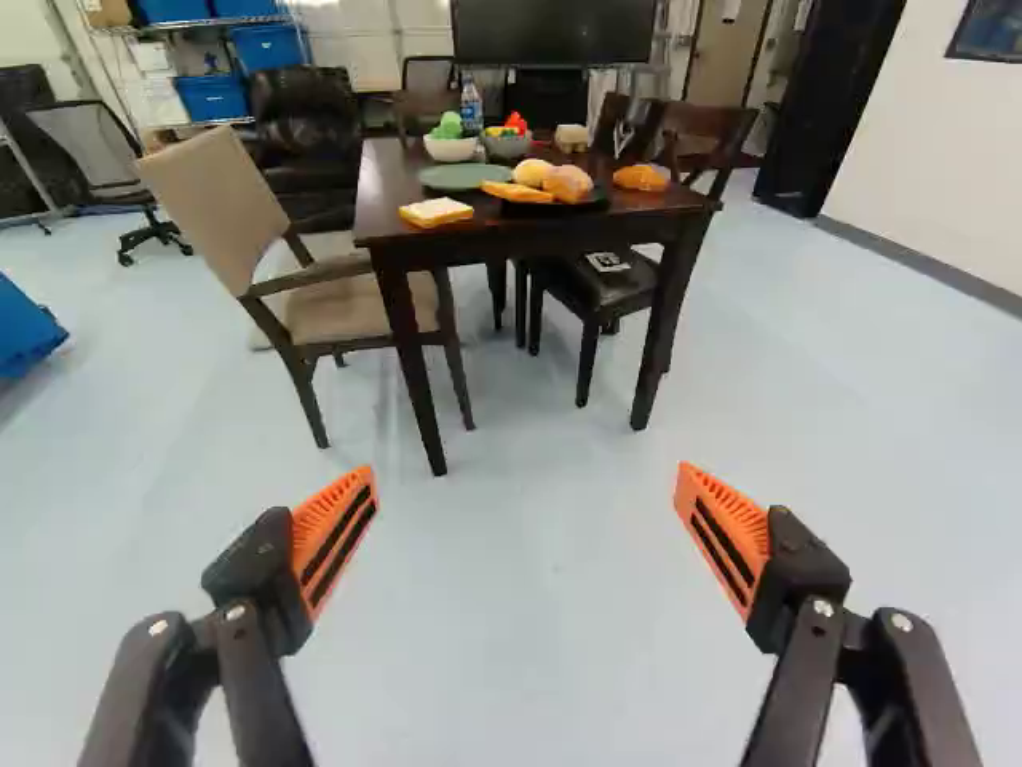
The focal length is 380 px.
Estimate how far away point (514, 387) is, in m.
1.48
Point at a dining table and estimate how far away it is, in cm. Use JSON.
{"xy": [380, 189], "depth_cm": 92.6}
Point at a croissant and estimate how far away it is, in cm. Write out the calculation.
Position in the image: (642, 176)
Endpoints: (613, 178), (669, 178)
Size in the image = 669 - 613 = 56 px
True size: about 13.2 cm
Depth = focal length * true size / size in the image = 380 * 13.2 / 56 = 89.6 cm
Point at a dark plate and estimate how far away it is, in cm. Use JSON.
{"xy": [599, 200], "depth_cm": 82.9}
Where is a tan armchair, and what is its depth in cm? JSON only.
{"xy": [332, 315], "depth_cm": 105.9}
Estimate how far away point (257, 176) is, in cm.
106.1
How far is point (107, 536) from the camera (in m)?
1.00
